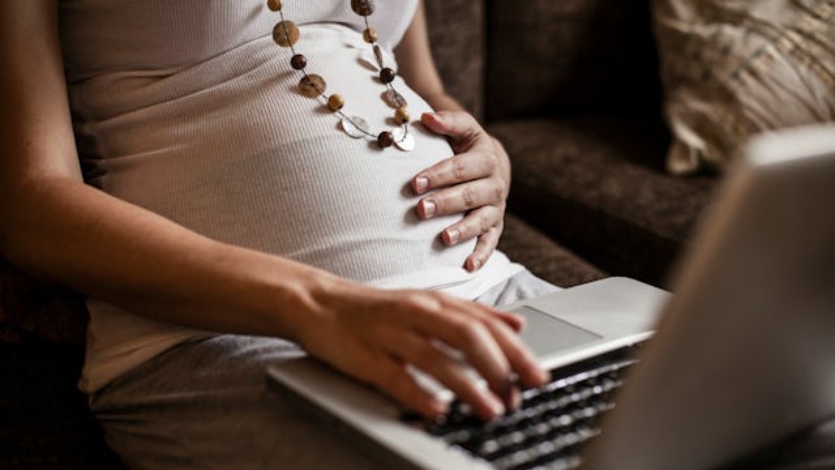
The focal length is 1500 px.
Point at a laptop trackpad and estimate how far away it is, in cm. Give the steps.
Position in the image: (551, 332)
Endpoints: (510, 311), (600, 338)
Size in the image = √((600 - 510)² + (338 - 311)²) = 94 px
Real size ≈ 6.5 cm
Distance from the camera = focal length × real size / size in the image = 1500 × 6.5 / 94 = 103.7 cm
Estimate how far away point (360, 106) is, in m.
1.18
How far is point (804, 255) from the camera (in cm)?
80.0
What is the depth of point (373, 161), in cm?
114.4
